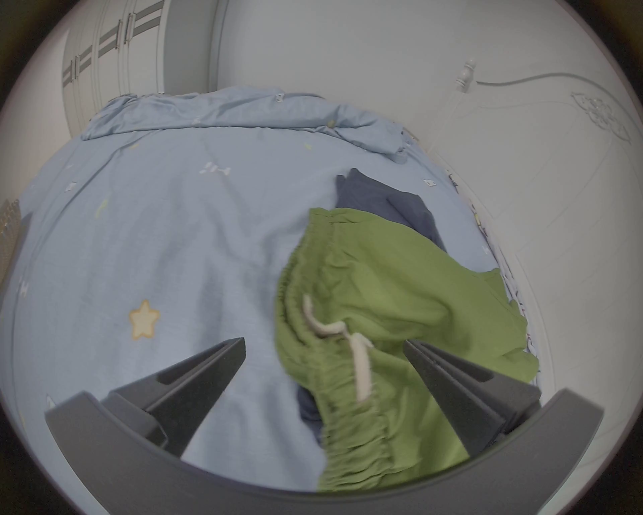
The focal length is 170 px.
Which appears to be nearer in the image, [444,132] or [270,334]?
[270,334]

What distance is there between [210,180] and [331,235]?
202 mm

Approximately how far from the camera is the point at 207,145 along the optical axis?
27.8 cm

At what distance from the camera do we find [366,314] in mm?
147

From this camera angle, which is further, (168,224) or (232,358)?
(168,224)

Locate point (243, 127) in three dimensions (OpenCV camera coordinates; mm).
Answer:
(-200, -335, 362)

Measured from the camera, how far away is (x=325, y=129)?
17.61 inches

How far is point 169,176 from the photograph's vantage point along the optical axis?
0.204m

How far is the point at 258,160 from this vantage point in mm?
276

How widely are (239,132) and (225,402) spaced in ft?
1.616

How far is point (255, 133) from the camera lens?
0.348 m

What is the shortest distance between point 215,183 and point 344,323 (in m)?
0.251

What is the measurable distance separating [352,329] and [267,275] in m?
0.093

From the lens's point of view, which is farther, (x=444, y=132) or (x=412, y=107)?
(x=412, y=107)

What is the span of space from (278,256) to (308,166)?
0.695ft

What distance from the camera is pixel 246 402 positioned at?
101 mm

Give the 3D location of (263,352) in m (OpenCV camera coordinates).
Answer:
(-0.047, 0.077, 0.127)

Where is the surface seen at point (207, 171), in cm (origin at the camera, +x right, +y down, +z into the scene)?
(-18.1, -13.7, 23.0)

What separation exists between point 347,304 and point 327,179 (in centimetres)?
22.8

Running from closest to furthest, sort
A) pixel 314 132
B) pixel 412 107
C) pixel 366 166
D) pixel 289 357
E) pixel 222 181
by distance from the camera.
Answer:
1. pixel 289 357
2. pixel 222 181
3. pixel 366 166
4. pixel 314 132
5. pixel 412 107

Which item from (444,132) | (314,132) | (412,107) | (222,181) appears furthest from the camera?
(412,107)

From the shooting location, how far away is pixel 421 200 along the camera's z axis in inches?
12.13

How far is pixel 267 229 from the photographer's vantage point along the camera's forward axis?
19.6cm
